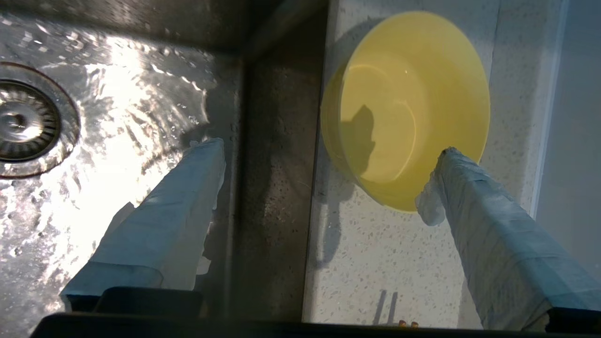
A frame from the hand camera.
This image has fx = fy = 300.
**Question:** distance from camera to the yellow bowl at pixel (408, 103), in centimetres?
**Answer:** approx. 24.7 centimetres

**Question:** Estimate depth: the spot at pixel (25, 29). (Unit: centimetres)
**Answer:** approx. 32.4 centimetres

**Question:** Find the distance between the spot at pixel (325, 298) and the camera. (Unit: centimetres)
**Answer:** approx. 24.0 centimetres

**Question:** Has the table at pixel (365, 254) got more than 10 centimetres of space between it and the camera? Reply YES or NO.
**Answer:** YES

